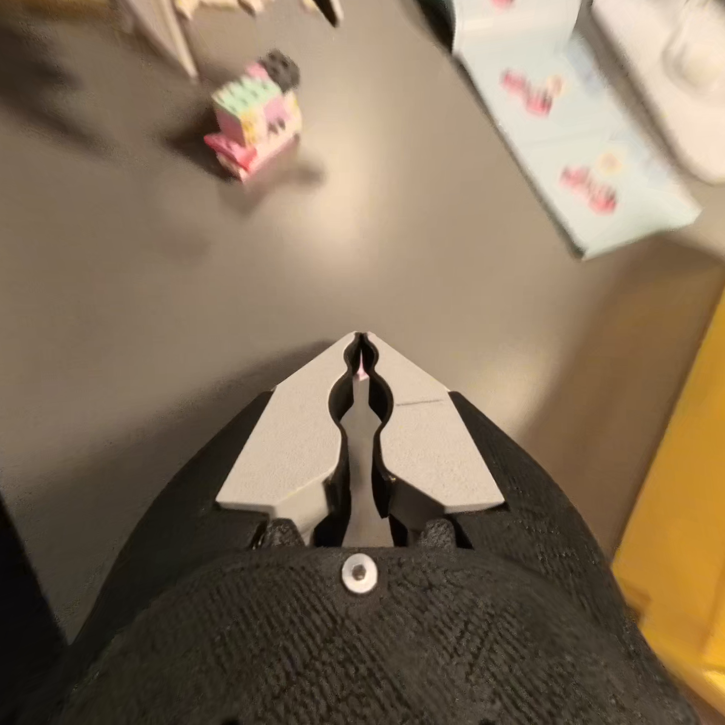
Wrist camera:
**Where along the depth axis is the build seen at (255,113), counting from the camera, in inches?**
approximately 6.2 in

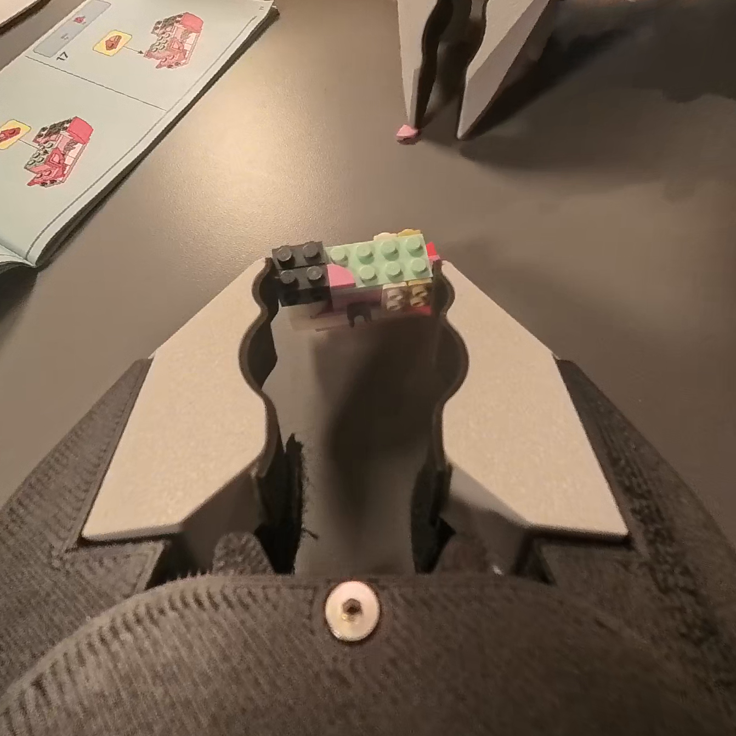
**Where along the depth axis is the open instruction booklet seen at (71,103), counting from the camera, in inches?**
approximately 8.7 in

